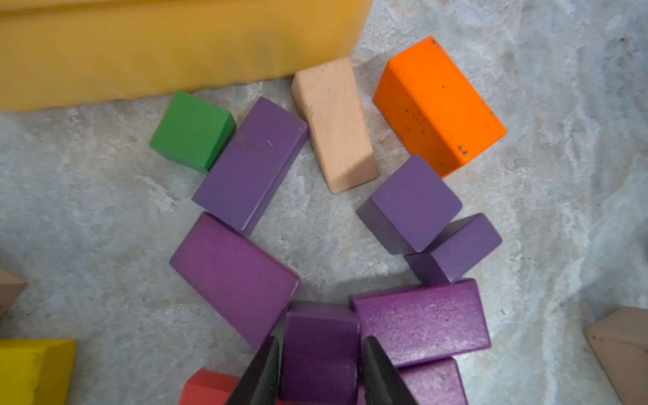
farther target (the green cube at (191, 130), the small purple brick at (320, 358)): the green cube
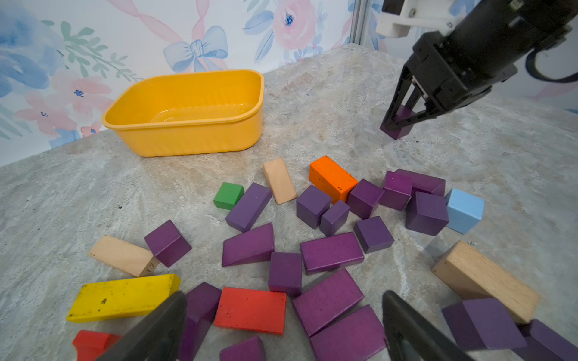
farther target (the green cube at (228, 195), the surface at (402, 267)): the green cube at (228, 195)
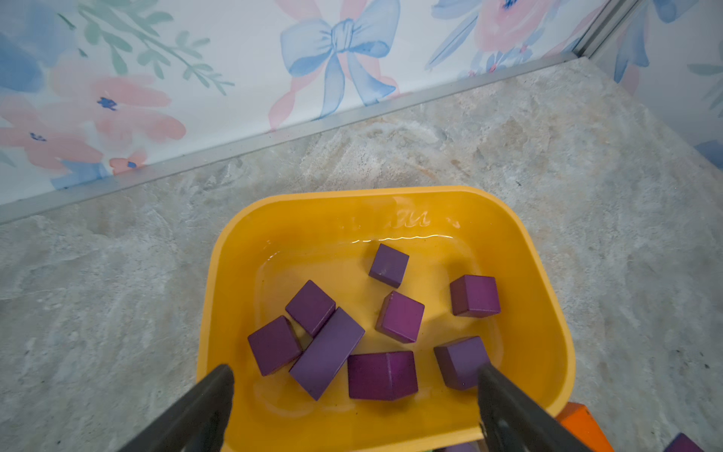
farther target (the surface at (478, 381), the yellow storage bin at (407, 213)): the yellow storage bin at (407, 213)
